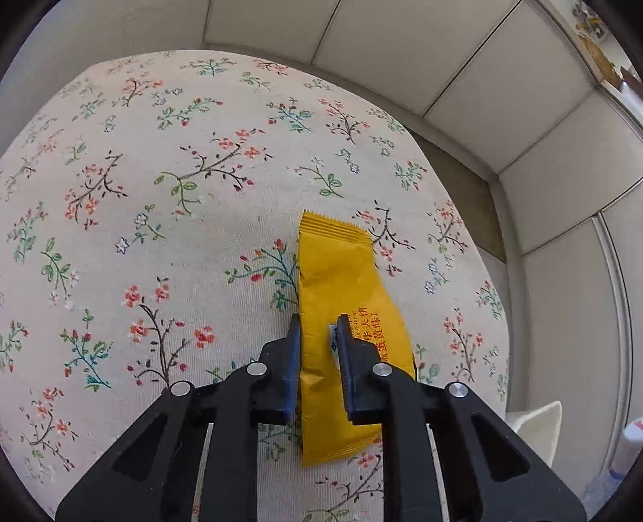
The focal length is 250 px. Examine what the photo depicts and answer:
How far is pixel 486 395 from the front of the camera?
15.3 cm

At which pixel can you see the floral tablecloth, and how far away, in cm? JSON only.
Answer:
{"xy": [161, 201], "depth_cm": 12.1}

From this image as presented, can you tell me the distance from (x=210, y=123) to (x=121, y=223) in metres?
0.095

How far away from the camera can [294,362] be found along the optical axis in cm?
8.3

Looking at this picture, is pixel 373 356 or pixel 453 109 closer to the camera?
pixel 373 356

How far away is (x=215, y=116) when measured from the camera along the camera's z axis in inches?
5.96

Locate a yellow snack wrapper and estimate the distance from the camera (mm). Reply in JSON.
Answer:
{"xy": [342, 281], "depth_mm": 131}

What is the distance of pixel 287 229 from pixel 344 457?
0.451ft

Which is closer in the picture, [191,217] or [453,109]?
[191,217]

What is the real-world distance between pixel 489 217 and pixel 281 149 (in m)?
0.882

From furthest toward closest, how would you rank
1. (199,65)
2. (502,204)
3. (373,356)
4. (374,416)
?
(502,204)
(199,65)
(373,356)
(374,416)

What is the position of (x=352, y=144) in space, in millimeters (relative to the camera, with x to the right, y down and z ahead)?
(26, -100, 193)

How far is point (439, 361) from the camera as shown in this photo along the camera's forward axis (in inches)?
5.90

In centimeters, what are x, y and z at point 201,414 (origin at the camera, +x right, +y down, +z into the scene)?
(-3.8, 4.8, 6.1)

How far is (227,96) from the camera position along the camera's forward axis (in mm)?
162

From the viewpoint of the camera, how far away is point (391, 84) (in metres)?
0.608

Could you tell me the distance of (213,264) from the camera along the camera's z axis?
0.403ft

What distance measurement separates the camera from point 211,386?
72mm

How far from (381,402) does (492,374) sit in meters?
0.174
